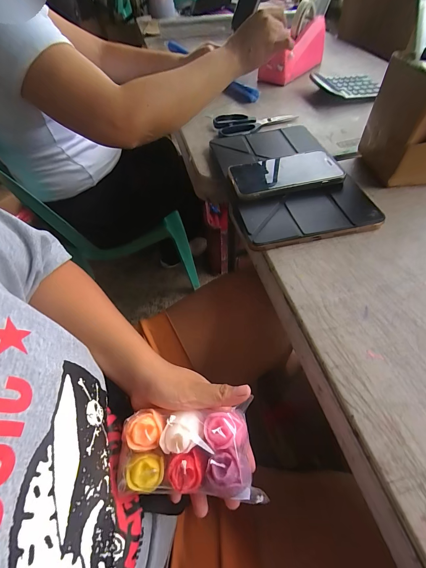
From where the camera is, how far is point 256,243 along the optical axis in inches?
13.12

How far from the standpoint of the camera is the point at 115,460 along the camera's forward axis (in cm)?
25.0

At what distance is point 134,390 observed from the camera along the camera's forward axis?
0.911 feet

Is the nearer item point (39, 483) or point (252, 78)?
point (39, 483)

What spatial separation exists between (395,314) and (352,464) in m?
0.152

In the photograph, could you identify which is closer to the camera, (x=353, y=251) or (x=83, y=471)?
(x=83, y=471)

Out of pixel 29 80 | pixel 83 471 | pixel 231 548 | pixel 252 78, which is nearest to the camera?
pixel 83 471

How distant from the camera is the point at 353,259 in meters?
0.331

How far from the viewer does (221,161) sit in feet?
1.450

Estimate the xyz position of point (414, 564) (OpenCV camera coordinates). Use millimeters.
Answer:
(138, 193, 186)

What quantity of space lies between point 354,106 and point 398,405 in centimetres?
59.4

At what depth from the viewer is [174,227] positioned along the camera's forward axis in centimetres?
92.4

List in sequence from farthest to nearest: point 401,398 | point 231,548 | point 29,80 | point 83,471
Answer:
point 29,80 → point 231,548 → point 401,398 → point 83,471

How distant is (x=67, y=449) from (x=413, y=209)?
0.485 metres

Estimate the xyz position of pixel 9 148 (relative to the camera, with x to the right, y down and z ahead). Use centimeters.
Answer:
(-41.2, -27.5, 55.0)

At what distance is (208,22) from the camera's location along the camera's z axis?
908mm

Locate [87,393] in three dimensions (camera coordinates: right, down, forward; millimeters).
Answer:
(-104, 91, 225)

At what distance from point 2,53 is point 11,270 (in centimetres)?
37.4

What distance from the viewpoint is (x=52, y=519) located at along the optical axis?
168mm

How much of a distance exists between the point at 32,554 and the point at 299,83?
87.9 cm

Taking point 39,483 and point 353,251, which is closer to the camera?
point 39,483

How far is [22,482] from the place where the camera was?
0.162 meters

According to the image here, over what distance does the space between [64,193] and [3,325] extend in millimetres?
535
